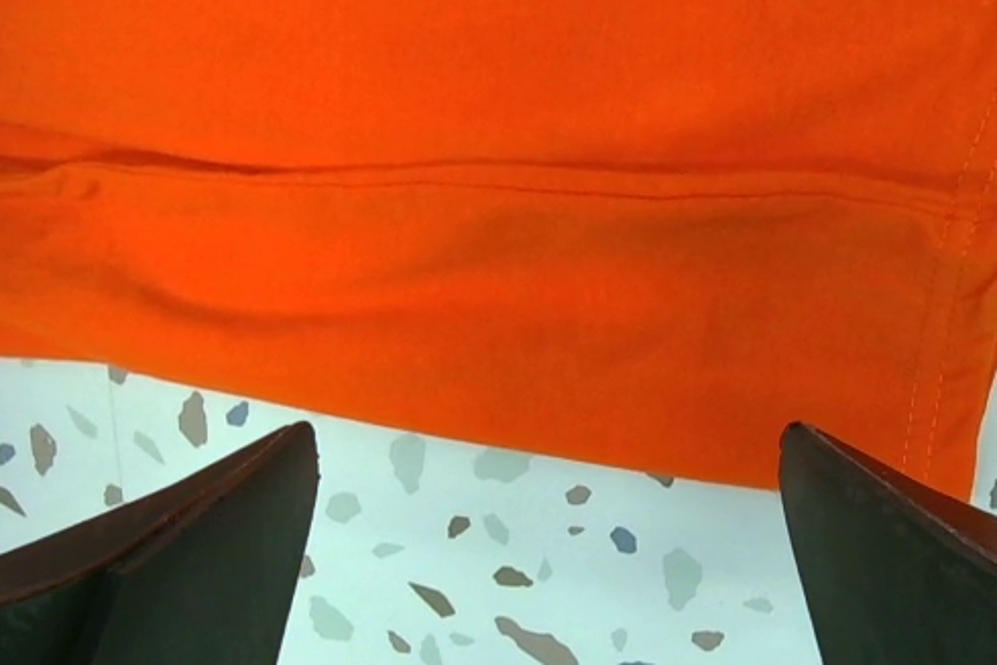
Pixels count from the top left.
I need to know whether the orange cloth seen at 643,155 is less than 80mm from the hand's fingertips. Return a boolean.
false
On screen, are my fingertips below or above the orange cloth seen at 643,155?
below
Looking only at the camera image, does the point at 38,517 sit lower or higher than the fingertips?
lower
